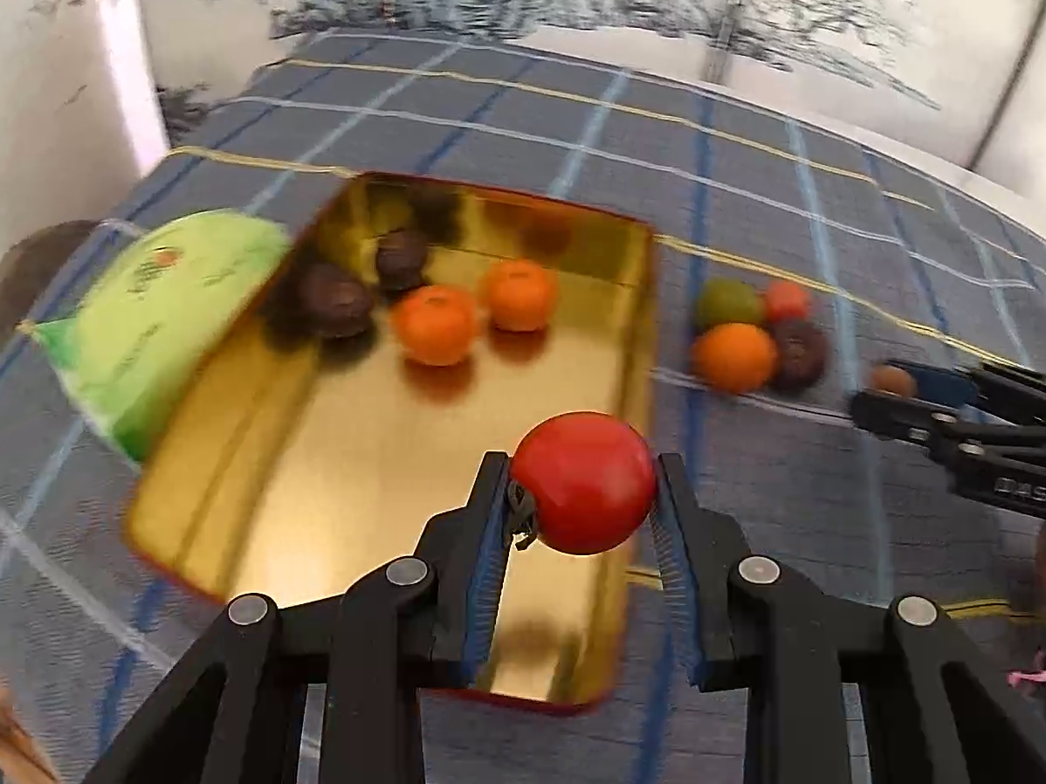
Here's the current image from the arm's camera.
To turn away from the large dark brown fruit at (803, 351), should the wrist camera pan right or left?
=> Left.
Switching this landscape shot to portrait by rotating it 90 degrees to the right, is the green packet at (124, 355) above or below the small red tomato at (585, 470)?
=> Above.
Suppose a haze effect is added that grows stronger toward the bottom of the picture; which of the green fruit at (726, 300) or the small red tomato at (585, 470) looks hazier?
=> The small red tomato.
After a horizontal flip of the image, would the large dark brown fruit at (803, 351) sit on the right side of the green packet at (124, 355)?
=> No.
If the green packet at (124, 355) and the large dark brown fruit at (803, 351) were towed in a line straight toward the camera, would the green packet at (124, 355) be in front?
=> Yes.
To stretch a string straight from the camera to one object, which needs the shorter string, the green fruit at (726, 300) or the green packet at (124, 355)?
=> The green packet.
